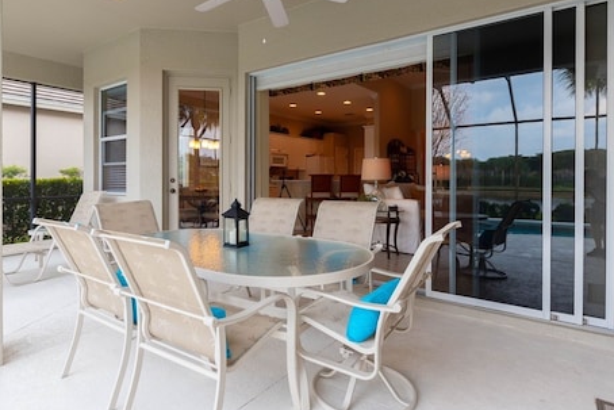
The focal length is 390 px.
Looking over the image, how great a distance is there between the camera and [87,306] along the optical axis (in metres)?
2.20

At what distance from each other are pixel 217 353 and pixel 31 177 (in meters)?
5.78

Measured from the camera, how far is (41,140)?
6119 millimetres

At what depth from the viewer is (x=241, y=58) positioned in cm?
450

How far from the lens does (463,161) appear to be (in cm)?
329

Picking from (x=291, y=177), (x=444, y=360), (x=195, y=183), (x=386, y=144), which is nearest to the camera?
(x=444, y=360)

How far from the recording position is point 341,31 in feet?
12.3

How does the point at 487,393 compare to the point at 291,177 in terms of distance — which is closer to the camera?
the point at 487,393

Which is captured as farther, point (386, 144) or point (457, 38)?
point (386, 144)

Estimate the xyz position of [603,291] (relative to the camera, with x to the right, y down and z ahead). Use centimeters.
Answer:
(202, 58, 279)

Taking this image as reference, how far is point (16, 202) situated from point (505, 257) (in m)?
6.49

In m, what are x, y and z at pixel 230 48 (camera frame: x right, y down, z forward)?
(-0.96, -1.96, 4.70)

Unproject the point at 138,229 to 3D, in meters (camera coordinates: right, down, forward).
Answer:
(-1.38, 0.19, 3.13)

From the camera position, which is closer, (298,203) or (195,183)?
(298,203)

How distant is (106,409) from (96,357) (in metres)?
0.64

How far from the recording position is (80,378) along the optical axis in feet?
7.15

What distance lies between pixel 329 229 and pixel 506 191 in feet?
4.66

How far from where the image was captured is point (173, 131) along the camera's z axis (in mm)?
4833

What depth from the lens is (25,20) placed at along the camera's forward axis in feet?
13.9

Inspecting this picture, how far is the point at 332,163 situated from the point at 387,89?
3963 mm

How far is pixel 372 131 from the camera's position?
350 inches

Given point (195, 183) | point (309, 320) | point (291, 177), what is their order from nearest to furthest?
point (309, 320), point (195, 183), point (291, 177)

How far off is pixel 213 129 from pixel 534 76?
3.52 meters
